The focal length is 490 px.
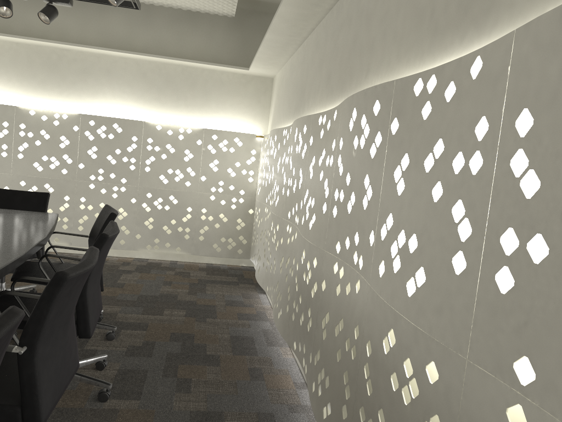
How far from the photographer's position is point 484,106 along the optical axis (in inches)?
40.0

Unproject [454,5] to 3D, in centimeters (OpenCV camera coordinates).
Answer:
(47, -56, 132)

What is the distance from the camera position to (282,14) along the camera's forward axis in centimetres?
296

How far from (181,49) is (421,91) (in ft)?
13.4

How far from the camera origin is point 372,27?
2006mm

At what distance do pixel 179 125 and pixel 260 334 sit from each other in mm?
2555

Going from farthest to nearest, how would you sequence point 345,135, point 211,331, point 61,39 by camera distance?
point 61,39 > point 211,331 > point 345,135

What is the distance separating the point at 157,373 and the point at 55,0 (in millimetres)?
2479

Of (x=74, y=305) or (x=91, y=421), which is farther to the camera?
(x=91, y=421)

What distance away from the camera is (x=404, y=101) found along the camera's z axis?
144 centimetres

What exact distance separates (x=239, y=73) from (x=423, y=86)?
3.96m

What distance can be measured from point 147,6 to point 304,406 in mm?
4168

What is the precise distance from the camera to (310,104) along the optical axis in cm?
309

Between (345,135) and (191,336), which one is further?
(191,336)

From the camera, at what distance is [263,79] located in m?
5.10

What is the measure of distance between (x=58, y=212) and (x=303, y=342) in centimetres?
335

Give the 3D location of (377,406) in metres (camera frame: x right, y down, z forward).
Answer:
(0.28, 0.57, 1.41)

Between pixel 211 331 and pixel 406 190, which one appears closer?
pixel 406 190

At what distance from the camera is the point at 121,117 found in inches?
194

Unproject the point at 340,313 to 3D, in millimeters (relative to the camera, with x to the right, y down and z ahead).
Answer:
(229, 394, 1875)

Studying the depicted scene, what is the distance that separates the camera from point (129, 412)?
6.79 ft

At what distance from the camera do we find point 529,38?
2.85 ft

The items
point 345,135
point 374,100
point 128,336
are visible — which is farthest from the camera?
point 128,336
